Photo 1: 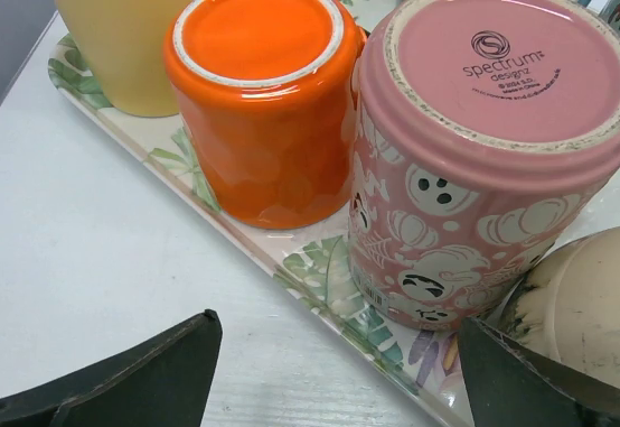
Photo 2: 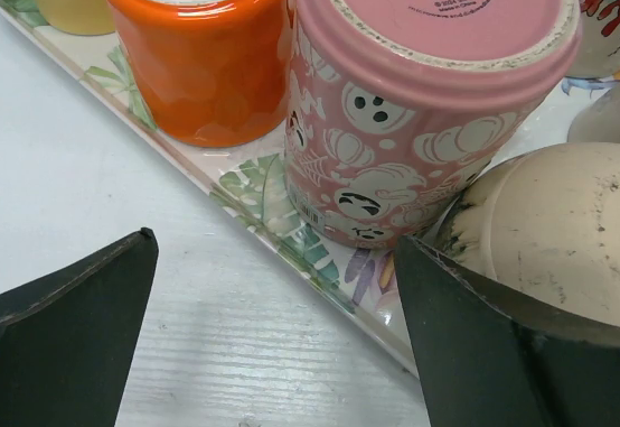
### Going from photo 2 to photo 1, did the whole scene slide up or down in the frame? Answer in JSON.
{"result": "down"}

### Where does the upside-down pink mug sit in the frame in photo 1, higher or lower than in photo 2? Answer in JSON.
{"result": "lower"}

